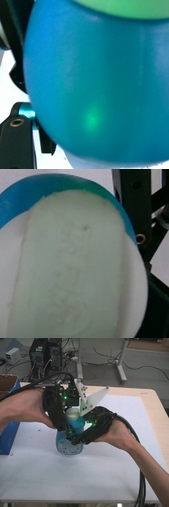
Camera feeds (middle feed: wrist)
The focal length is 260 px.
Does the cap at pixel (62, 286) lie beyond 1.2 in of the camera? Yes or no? Yes
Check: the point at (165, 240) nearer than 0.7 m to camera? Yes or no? Yes
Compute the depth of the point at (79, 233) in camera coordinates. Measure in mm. 65 mm
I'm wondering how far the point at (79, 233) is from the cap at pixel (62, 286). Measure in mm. 13 mm
